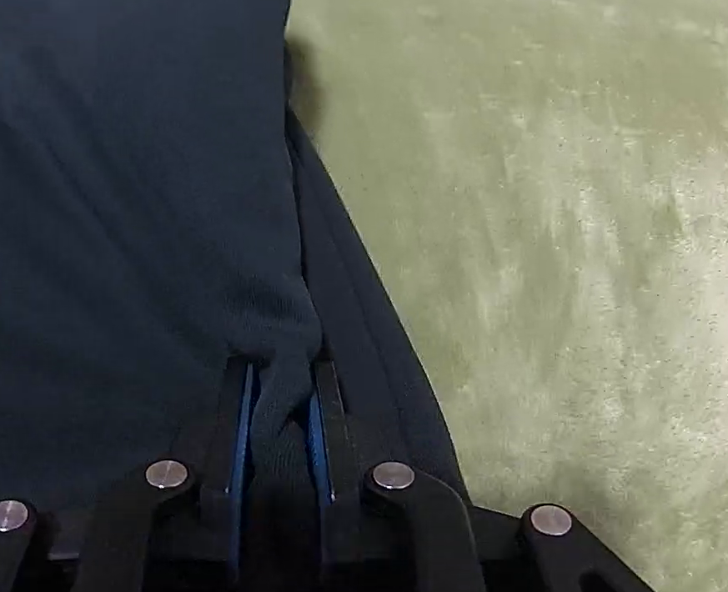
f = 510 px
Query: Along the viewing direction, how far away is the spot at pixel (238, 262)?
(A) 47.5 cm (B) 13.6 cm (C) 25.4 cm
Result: (B) 13.6 cm
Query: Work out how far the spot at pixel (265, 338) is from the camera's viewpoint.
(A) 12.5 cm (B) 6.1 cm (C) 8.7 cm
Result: (A) 12.5 cm
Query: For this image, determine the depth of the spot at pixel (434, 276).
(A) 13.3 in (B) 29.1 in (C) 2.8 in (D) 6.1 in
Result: (D) 6.1 in
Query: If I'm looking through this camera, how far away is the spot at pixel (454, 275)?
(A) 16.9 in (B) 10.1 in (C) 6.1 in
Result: (C) 6.1 in
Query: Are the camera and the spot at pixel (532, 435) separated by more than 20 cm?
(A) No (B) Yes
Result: (A) No
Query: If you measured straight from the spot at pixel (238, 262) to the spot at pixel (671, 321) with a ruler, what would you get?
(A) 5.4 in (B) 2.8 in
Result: (A) 5.4 in
